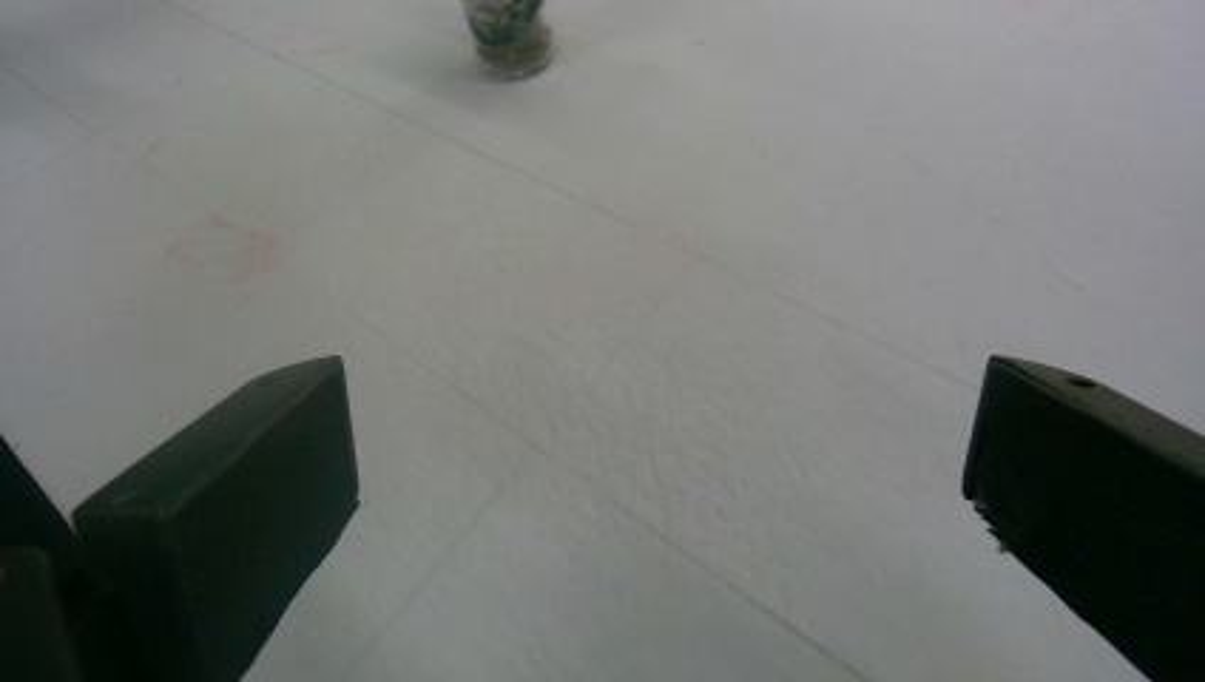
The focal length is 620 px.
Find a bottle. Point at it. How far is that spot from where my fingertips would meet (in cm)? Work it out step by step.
Where the fingertips would meet: pixel (650, 376), depth ≈ 11.2 cm
Bottle: pixel (512, 35), depth ≈ 28.3 cm
Ahead = object depth - fingertip depth = 28.3 - 11.2 = 17.1 cm
Right of the fingertips ≈ -5.0 cm
Down from the fingertips ≈ -14.7 cm
Total distance = √(ahead² + right² + down²) = √(17.1² + (-5.0)² + (-14.7)²) = 23.1 cm
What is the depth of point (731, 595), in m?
0.166
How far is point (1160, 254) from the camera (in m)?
0.210
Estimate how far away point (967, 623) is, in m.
0.156
